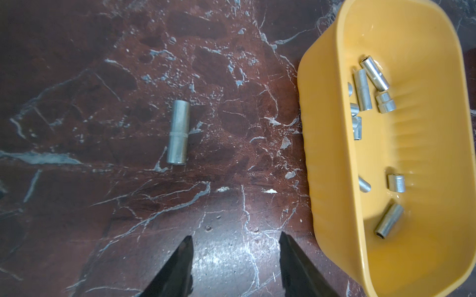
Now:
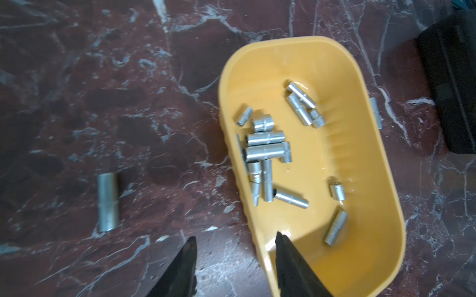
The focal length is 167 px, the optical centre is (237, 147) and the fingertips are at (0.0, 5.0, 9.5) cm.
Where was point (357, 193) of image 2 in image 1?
[419, 188]
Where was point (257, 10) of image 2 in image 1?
out of view
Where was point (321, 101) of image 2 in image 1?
[394, 84]
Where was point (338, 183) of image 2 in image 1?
[398, 174]
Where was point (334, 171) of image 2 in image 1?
[394, 161]
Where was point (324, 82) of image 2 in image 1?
[406, 63]
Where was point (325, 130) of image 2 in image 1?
[392, 117]
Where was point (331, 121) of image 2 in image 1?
[402, 107]
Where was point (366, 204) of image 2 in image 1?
[431, 200]
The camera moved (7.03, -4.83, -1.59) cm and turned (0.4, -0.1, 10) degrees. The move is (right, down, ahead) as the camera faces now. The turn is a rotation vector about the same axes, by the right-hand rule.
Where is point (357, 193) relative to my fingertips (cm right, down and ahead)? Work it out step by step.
Match in image 1: (419, 188)
Lens distortion: small
Corrected for the turn = (419, 188) rotated by (-0.4, 0.1, -10) degrees = (424, 157)
Disparity in x = 424 - 357 = 67 px
Pixels from centre = 424 - 237 = 187 px
Depth = (focal length * move right - pixels from centre * move ahead) / disparity = (167 * 7.03 - 187 * (-1.59)) / 67 = (1174.01 - (-297.33)) / 67 = 1471.34 / 67 = 22.0 cm
Right of the camera ~ 15.8 cm
Down from the camera ~ 5.7 cm
Offset = (right, down, depth) - fingertips = (15.8, 5.7, 22.0) - (0.0, 5.0, 9.5) = (15.8, 0.7, 12.5) cm
Between the fingers? no
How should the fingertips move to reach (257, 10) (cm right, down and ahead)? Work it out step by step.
Match in image 1: out of view, so can't triangulate
Depth by eye ~ 23.1 cm
Right of the camera ~ 2.8 cm
Down from the camera ~ -17.8 cm
Offset = (right, down, depth) - fingertips = (2.8, -17.8, 23.1) - (0.0, 5.0, 9.5) = (2.8, -22.8, 13.6) cm
Between the fingers? no
